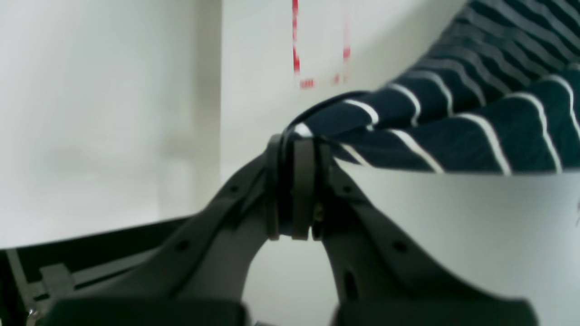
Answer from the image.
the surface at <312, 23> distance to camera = 33.8 cm
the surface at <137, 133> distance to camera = 46.4 cm
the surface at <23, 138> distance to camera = 33.4 cm
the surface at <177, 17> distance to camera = 52.1 cm
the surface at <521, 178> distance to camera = 23.3 cm
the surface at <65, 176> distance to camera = 37.3 cm
